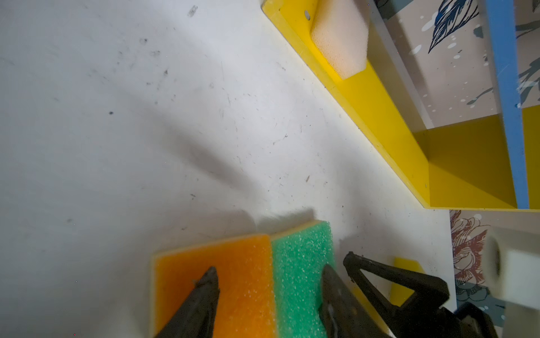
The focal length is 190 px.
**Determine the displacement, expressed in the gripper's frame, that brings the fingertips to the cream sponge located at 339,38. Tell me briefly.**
Go 8.0 cm right, 11.0 cm up and 17.9 cm forward.

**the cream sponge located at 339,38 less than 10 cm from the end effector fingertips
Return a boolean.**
False

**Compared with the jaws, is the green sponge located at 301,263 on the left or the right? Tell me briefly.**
I'm going with right.

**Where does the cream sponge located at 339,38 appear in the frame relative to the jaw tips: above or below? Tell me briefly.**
The cream sponge located at 339,38 appears above the jaw tips in the frame.

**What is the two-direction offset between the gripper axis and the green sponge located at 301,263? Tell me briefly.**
It's 2.7 cm right and 4.3 cm down.

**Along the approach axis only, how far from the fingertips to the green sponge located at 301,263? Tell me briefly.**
3.8 cm in the pointing direction.

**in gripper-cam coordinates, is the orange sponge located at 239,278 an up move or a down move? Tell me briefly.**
I'd say down.

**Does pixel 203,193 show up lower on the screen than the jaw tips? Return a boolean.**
False.

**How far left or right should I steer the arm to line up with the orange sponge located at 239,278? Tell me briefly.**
About 1.7 cm left, I think.

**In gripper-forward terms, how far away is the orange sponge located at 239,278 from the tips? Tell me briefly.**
1.1 cm from the fingertips.

